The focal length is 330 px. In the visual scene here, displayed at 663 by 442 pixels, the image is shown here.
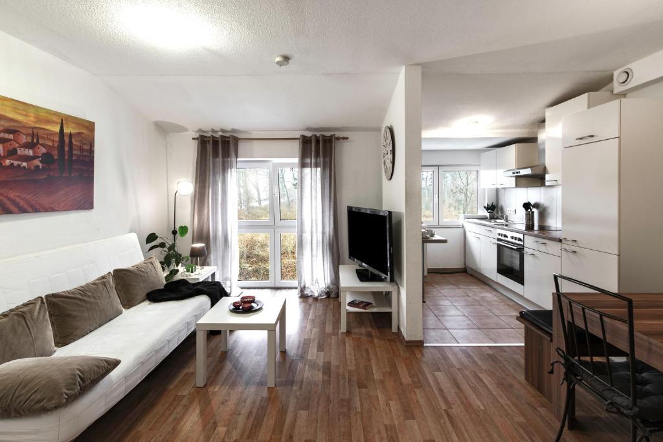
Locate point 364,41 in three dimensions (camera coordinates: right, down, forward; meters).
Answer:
(0.24, -1.30, 2.39)

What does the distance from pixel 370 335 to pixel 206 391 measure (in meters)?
1.51

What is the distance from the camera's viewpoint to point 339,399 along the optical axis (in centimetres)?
210

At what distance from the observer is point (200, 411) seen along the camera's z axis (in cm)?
199

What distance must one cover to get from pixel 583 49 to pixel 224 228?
4094 mm

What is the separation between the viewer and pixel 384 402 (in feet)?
6.79

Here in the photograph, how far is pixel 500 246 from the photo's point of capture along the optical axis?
4.46m

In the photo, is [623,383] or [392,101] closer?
[623,383]

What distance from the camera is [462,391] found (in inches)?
85.7

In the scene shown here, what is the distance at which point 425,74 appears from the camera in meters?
2.98

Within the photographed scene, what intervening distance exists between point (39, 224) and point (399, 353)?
298cm

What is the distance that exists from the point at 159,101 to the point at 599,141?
418cm

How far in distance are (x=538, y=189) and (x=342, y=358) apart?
365 cm

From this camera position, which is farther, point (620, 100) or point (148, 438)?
point (620, 100)

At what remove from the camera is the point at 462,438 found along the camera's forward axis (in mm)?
1735

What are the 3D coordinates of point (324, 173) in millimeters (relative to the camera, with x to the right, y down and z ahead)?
(-91, -639, 4391)

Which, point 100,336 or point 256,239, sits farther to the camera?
point 256,239

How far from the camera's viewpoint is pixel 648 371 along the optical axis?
1.69m

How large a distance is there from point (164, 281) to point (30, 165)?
1454 mm

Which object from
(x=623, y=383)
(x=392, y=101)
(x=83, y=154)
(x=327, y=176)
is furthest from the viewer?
(x=327, y=176)

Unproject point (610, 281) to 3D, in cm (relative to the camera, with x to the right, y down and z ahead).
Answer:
(211, 46, 249)

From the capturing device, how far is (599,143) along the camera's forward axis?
257 cm

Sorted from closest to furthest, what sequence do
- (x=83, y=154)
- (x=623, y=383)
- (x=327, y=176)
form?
1. (x=623, y=383)
2. (x=83, y=154)
3. (x=327, y=176)
